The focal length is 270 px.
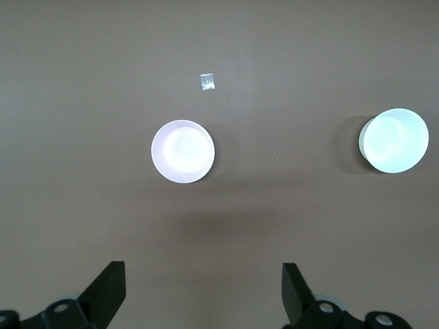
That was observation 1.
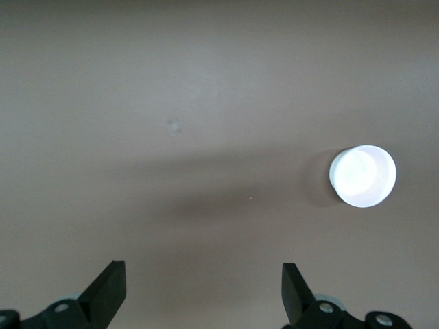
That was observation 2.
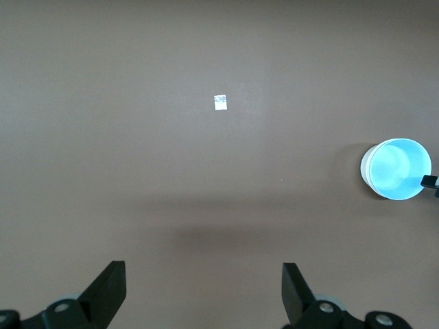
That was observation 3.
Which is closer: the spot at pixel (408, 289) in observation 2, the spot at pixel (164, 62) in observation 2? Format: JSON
{"estimate": "spot at pixel (164, 62) in observation 2"}

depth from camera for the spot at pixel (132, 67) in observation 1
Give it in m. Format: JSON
{"estimate_m": 0.519}

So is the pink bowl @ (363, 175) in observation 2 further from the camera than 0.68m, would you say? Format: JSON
{"estimate": false}

